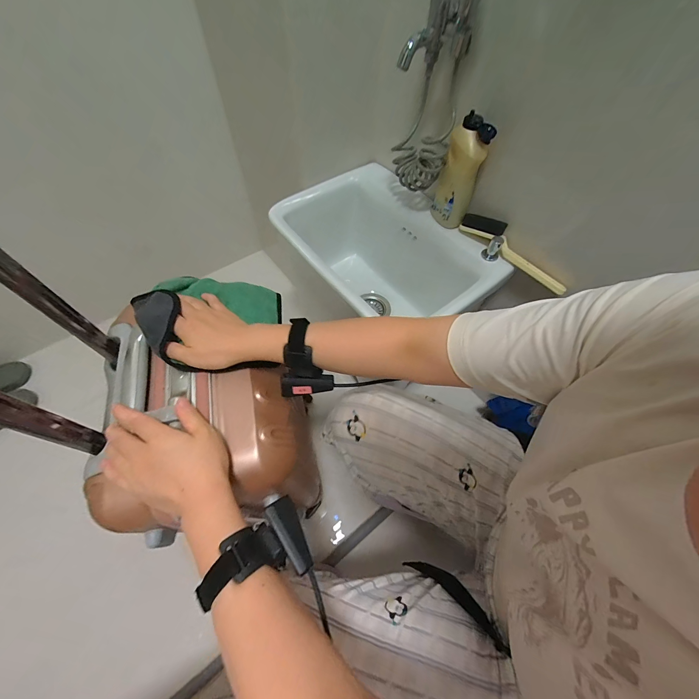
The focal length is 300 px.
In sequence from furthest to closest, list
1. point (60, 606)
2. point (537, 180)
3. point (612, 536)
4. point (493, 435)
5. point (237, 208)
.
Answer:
point (237, 208), point (60, 606), point (537, 180), point (493, 435), point (612, 536)

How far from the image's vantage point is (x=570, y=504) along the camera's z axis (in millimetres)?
213

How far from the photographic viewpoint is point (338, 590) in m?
0.364

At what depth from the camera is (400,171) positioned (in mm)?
623

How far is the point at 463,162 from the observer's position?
52.8 cm

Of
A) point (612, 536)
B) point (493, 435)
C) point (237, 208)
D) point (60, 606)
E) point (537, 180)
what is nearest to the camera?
point (612, 536)

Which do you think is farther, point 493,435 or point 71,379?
point 71,379

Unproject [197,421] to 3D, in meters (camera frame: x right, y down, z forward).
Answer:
(-0.169, 0.080, 0.335)

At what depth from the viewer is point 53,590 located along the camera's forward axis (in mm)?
713

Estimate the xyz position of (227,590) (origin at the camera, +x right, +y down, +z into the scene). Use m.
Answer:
(-0.096, 0.190, 0.238)

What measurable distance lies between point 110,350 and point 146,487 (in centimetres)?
22.4

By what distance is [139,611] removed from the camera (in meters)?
0.774

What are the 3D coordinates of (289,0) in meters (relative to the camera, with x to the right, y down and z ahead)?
(-0.099, -0.576, 0.499)

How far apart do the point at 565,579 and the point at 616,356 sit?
16.4cm

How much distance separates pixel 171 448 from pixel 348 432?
0.725 feet

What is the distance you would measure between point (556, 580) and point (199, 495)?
0.308 m

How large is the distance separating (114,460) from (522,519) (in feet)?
1.359

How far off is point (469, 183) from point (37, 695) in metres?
1.301

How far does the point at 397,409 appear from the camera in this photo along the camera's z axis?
0.432 metres

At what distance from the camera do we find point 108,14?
64.1 cm

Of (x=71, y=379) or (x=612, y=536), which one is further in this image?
(x=71, y=379)

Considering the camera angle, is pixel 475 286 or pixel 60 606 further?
pixel 60 606

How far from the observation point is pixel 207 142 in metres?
0.835
